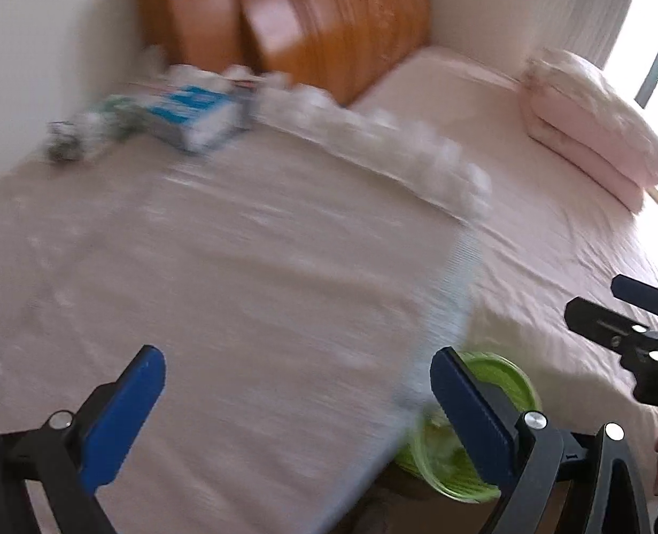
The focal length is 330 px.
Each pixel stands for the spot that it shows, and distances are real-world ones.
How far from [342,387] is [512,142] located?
43.24 inches

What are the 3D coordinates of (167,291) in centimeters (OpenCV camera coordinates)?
(-12.6, 2.0, 23.7)

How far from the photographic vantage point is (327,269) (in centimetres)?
26.0

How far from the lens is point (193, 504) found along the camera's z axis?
15.9 cm

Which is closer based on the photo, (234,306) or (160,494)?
(160,494)

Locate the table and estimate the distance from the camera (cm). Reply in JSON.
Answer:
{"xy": [195, 289], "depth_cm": 24.0}

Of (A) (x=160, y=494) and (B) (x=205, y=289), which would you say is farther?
(B) (x=205, y=289)

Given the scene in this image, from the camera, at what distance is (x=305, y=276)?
0.838ft

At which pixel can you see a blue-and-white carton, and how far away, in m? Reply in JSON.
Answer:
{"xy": [195, 112], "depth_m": 0.286}

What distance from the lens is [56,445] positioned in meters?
0.047

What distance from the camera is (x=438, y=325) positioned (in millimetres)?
252

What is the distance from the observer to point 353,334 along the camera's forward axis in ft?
0.770

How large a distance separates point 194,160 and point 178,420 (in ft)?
0.833

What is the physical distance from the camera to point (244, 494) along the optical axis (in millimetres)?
168

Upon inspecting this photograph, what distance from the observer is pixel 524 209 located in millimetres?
787

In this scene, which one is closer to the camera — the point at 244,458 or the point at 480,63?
the point at 244,458

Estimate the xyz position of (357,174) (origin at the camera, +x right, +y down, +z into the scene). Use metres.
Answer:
(0.030, -0.091, 0.318)

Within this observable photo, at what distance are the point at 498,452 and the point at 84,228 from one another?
0.351 metres

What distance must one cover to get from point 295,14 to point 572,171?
1074mm

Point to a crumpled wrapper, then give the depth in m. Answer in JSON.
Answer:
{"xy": [72, 140], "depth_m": 0.287}
